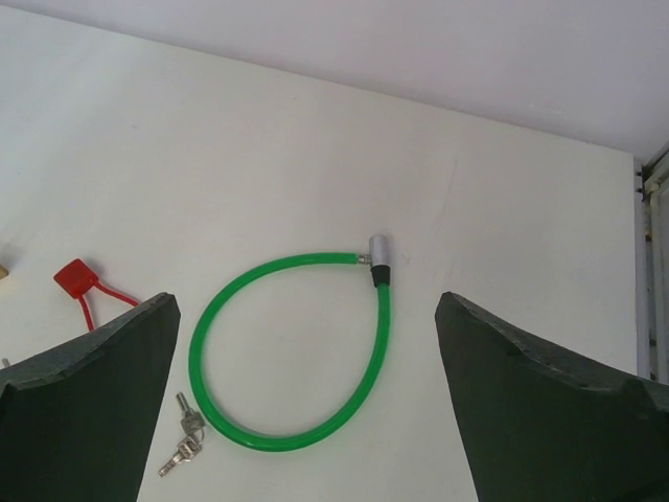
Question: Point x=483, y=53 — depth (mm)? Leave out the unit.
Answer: 577

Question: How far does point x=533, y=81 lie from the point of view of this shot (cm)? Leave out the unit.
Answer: 58.7

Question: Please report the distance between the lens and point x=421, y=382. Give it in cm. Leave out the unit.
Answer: 44.6

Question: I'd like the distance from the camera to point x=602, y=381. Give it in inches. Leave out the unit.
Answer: 3.2

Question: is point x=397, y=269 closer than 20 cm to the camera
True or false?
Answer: false

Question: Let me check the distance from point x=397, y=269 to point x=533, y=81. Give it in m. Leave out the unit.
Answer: 0.312

